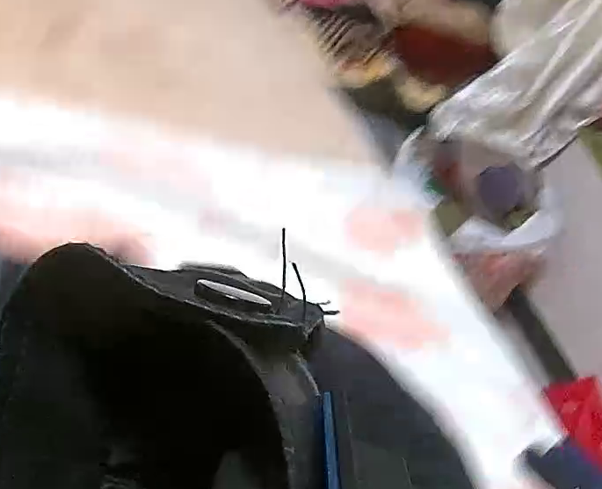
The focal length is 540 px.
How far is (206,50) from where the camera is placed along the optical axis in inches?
33.13

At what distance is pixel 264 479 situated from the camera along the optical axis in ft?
0.29

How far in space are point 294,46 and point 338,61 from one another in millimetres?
389

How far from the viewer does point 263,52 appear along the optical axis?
38.85 inches

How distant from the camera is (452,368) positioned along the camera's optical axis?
0.53 metres

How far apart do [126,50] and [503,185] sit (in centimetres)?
118.6

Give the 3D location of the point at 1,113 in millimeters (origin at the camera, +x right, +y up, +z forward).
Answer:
(-272, 122, 430)

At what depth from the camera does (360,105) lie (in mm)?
1620

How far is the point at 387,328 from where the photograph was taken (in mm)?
526

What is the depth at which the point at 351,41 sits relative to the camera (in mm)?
1489

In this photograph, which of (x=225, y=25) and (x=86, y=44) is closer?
(x=86, y=44)

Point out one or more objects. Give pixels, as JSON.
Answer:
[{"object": "jacket", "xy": [135, 349]}]

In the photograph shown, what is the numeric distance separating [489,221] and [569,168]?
537mm

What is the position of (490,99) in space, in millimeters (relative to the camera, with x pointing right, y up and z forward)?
(644, 502, 1731)

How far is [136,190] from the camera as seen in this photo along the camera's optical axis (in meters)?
0.47

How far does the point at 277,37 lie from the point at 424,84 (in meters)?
0.73

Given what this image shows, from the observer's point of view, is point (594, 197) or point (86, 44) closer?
point (86, 44)

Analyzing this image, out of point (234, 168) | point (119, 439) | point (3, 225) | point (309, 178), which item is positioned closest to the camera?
point (119, 439)
